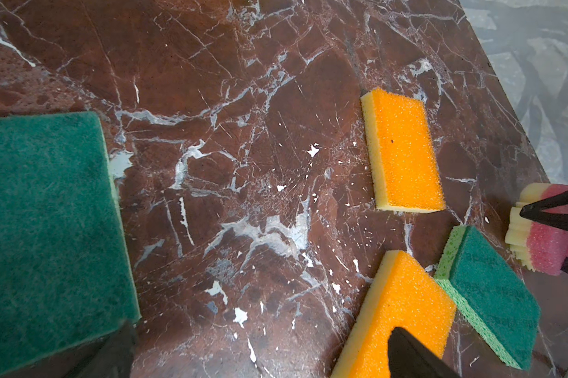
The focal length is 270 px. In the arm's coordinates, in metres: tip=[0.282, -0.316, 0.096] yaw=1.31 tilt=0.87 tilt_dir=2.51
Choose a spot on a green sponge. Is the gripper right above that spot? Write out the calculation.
Green sponge: at (45, 290)
Where the gripper would land: (204, 321)
Gap right in the image: about -0.083 m
Gap up in the image: about 0.017 m
Image right, in the arm's axes = (cos(yaw), sin(yaw)) = (cos(1.31), sin(1.31)) = (0.258, 0.966)
Image up, in the arm's axes = (-sin(yaw), cos(yaw)) = (-0.966, 0.258)
Move = gap right * image right + gap up * image up = -0.083 * (0.258, 0.966) + 0.017 * (-0.966, 0.258) = (-0.038, -0.076) m
Goal = tip + move = (0.282, -0.316) + (-0.038, -0.076) = (0.244, -0.392) m
Length of the move = sqrt((-0.038)^2 + (-0.076)^2) = 0.085 m
Lined up (within 0.02 m)? 0.085 >= 0.02, so no
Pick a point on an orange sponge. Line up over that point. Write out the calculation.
Orange sponge: at (399, 140)
Where the gripper would land: (204, 321)
Gap right in the image: about 0.179 m
Gap up in the image: about 0.147 m
Image right, in the arm's axes = (cos(yaw), sin(yaw)) = (cos(1.31), sin(1.31)) = (0.258, 0.966)
Image up, in the arm's axes = (-sin(yaw), cos(yaw)) = (-0.966, 0.258)
Move = gap right * image right + gap up * image up = 0.179 * (0.258, 0.966) + 0.147 * (-0.966, 0.258) = (-0.096, 0.211) m
Goal = tip + move = (0.282, -0.316) + (-0.096, 0.211) = (0.186, -0.105) m
Length of the move = sqrt((-0.096)^2 + 0.211^2) = 0.232 m
Already lined up (within 0.02 m)? 0.232 >= 0.02, so no
